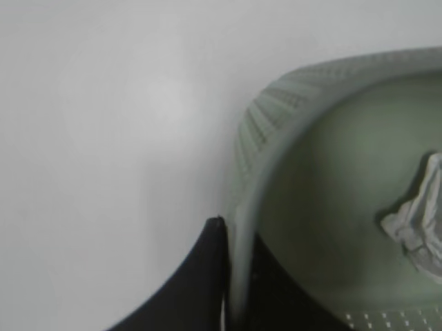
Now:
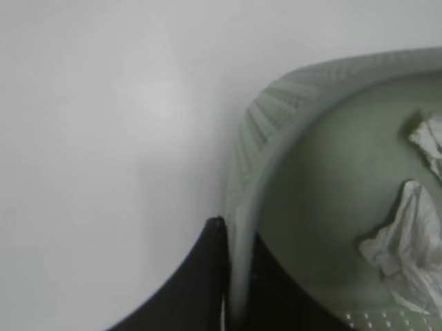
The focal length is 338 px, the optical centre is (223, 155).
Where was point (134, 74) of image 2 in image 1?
[144, 74]
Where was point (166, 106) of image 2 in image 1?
[176, 106]
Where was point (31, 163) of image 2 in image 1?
[44, 164]
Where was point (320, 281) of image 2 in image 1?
[333, 280]
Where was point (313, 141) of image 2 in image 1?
[324, 140]
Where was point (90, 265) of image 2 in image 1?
[102, 265]
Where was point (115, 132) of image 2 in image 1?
[126, 133]
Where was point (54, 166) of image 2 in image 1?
[67, 166]
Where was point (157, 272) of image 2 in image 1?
[168, 272]
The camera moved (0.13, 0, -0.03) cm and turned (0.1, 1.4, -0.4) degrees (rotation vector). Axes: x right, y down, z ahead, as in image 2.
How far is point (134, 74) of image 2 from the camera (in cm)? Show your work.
Same point in image 1: (144, 74)
Lens distortion: small
Without the rotation = (144, 74) rotated by (-0.1, -1.4, 0.4) degrees = (136, 74)
Shift in x = 136 - 134 = 2 px, too small to triangulate
Depth by eye ≈ 22.3 cm
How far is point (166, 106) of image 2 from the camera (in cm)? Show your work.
Same point in image 1: (176, 106)
Lens distortion: small
Without the rotation = (176, 106) rotated by (-0.1, -1.4, 0.4) degrees = (168, 106)
Shift in x = 168 - 166 = 2 px, too small to triangulate
Depth by eye ≈ 22.5 cm
